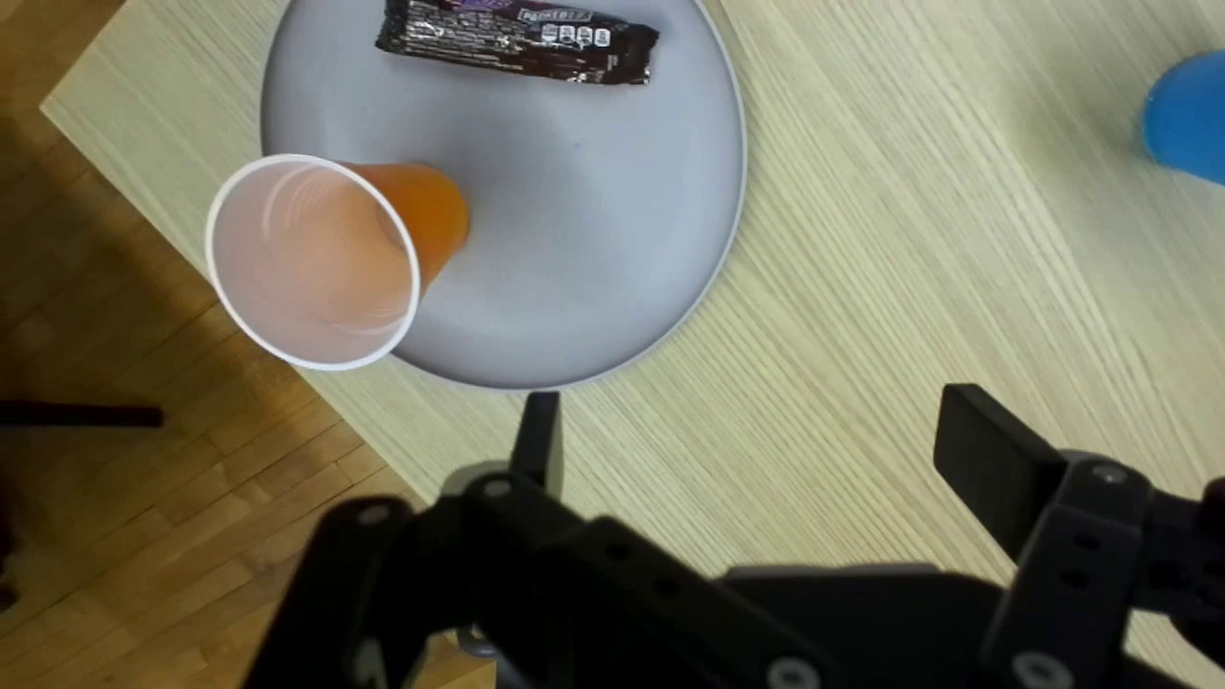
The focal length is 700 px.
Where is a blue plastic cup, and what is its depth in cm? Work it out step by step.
Pixel: (1190, 118)
Opposite edges: (1182, 61), (1182, 171)
Apparent size = 171 - 61 = 110 px
Actual size ≈ 5.2 cm
Distance = focal length · actual size / apparent size = 700 · 5.2 / 110 = 33.1 cm
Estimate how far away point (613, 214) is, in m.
0.39
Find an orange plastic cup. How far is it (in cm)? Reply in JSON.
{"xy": [336, 259], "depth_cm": 35.2}
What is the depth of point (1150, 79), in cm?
34.7
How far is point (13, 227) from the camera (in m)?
1.37
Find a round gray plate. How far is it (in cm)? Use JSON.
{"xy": [594, 240], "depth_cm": 39.7}
